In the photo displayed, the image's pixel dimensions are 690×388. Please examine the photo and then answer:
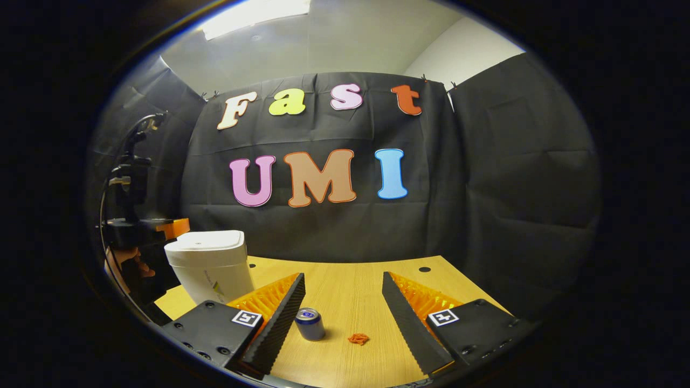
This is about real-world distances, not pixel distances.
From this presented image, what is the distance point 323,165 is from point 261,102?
0.642 meters

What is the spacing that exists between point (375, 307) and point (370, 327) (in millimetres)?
108

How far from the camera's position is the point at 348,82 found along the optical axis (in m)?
0.835

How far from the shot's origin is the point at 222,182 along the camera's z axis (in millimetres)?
881

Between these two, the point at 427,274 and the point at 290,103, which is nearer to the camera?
the point at 427,274

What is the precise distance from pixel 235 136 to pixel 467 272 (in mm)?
1762

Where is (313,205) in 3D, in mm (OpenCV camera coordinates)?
(-132, -37, 916)

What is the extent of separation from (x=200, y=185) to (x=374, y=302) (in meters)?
1.200

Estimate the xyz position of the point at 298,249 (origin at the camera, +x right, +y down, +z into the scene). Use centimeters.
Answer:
(-22.1, 23.8, 94.4)

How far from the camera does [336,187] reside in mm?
907

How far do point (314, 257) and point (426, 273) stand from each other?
58.9cm

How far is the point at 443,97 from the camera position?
849 millimetres

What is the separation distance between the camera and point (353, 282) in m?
0.687

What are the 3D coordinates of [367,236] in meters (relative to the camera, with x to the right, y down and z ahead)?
(0.151, 0.148, 0.932)

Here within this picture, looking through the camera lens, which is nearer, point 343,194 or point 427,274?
point 427,274

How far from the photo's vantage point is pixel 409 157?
893 millimetres

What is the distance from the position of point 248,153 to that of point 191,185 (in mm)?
510

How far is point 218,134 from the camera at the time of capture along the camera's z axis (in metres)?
0.837

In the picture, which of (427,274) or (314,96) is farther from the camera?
(314,96)

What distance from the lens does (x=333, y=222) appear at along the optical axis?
0.927m

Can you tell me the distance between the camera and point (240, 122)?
0.804 metres
